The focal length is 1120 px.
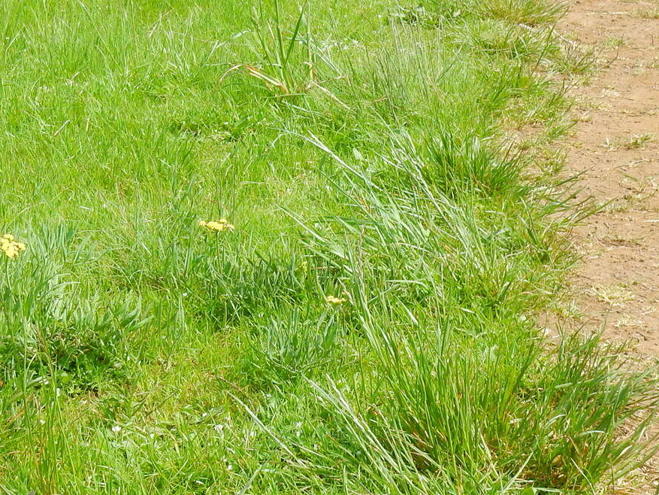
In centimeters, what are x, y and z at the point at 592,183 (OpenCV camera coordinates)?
(91, -22, 387)

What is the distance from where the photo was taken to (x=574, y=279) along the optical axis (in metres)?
3.30

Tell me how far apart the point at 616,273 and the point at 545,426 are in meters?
1.03

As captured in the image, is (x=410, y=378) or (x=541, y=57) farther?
(x=541, y=57)

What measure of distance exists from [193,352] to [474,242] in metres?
0.88

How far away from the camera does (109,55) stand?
471 centimetres

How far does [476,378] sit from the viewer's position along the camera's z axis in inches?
97.5

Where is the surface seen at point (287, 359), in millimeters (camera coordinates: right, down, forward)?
(-105, 272, 2798)

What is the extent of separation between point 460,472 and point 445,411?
15cm

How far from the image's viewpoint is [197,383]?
2.82 metres

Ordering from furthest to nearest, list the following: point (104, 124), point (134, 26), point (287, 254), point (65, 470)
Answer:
point (134, 26) → point (104, 124) → point (287, 254) → point (65, 470)

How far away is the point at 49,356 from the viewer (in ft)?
9.12

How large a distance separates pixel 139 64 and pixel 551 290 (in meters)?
2.23

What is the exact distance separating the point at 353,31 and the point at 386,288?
2.32 metres

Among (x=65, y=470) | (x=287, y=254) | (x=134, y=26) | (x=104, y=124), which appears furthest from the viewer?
(x=134, y=26)

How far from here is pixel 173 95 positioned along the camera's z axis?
4464 millimetres

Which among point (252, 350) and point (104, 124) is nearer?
point (252, 350)

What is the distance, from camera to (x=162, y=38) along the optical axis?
4.87m

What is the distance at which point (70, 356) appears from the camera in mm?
2860

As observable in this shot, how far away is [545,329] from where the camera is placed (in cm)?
304

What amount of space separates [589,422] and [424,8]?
3.17 meters

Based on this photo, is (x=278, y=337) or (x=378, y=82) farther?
(x=378, y=82)

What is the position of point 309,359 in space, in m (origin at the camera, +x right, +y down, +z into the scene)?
(-0.05, 0.27, 2.79)
